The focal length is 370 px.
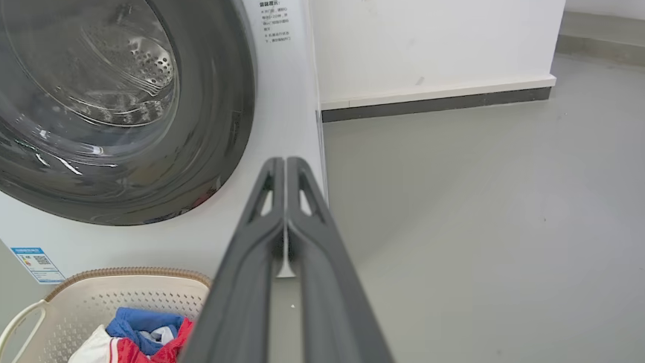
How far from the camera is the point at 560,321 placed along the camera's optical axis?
637mm

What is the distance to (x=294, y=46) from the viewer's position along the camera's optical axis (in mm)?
407

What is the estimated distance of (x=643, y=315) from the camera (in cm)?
63.1

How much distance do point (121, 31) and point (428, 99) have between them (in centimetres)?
89.4

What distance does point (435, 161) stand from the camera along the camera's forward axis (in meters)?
0.968

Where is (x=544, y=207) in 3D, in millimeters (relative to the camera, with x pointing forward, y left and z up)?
(821, -458, -53)

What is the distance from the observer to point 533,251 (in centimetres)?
74.1

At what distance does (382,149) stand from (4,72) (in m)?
0.842

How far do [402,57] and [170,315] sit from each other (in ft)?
2.817

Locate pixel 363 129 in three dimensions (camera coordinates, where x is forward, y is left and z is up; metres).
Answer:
(1.109, -0.118, 0.156)

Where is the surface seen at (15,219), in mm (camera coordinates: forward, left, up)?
(585, 536, -70)

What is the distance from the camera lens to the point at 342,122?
1.154m

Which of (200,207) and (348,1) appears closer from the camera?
(200,207)

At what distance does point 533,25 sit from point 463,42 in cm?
18.0

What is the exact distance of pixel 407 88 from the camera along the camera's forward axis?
1.093m

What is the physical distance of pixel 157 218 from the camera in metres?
0.520

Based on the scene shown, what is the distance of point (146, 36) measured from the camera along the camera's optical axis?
0.423m

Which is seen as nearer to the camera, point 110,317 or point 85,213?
point 85,213

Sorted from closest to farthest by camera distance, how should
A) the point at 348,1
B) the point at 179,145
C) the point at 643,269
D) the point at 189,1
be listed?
the point at 189,1 < the point at 179,145 < the point at 643,269 < the point at 348,1

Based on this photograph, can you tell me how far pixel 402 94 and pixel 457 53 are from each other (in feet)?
0.587

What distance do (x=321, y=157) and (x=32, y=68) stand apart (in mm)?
425

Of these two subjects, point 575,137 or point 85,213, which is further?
point 575,137

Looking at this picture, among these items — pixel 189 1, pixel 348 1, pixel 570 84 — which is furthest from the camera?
pixel 570 84
